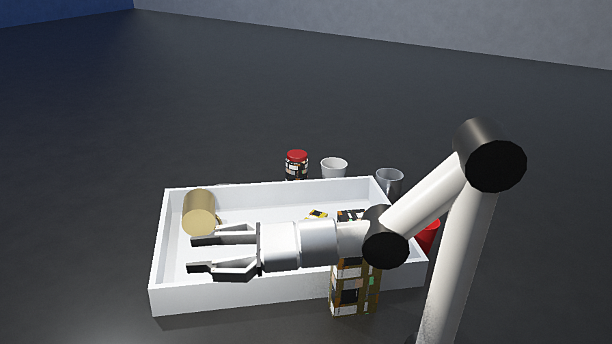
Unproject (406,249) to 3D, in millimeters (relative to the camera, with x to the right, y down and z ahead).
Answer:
(137, 106, 609)

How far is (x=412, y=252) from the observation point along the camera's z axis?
1048 mm

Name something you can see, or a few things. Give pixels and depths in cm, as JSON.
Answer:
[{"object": "cup", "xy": [333, 164], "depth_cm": 144.1}, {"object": "jar", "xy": [296, 165], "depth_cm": 132.3}, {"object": "mug", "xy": [199, 213], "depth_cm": 110.6}]

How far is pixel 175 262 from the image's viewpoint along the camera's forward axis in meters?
1.069

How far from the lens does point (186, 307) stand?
92.6 centimetres

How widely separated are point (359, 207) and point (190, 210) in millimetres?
492

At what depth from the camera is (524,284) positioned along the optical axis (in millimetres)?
1046

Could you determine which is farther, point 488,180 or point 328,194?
point 328,194

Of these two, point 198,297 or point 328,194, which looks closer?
point 198,297

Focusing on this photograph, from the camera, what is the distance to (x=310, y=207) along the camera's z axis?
130.7cm

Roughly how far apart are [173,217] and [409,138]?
0.991 metres

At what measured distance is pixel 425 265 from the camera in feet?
3.281

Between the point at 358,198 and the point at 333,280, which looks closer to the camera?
the point at 333,280

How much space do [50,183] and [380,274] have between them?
3.516ft

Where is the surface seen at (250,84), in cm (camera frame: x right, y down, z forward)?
(-29.4, -45.9, 234.9)

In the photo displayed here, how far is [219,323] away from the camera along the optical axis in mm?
912

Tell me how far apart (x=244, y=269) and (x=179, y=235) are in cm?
62.8

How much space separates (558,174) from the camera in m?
1.553
